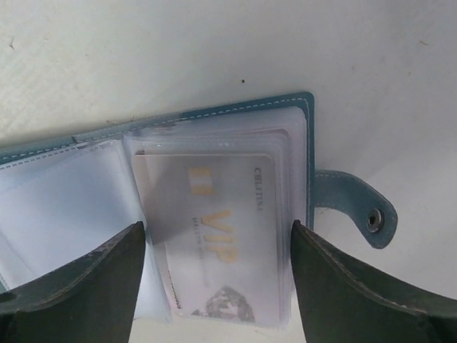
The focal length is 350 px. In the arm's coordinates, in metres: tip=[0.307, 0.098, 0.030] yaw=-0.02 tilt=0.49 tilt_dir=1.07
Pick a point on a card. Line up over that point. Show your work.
Card: at (206, 193)
Going straight down, the gripper lands at: (217, 230)
Gap right in the picture ~ -0.005 m
Gap up in the picture ~ 0.023 m
Picture right, in the arm's axes = (cos(yaw), sin(yaw)) = (cos(-0.02), sin(-0.02)) = (1.000, -0.020)
Picture up, in the arm's axes = (-sin(yaw), cos(yaw)) = (0.020, 1.000)
Move = gap right * picture right + gap up * picture up = -0.005 * (1.000, -0.020) + 0.023 * (0.020, 1.000) = (-0.005, 0.023) m
New position = tip + move = (0.307, 0.098) + (-0.005, 0.023) = (0.302, 0.121) m
Distance to move = sqrt((-0.005)**2 + 0.023**2) = 0.024 m
Lined up before the move (within 0.02 m)? 0.024 >= 0.02, so no
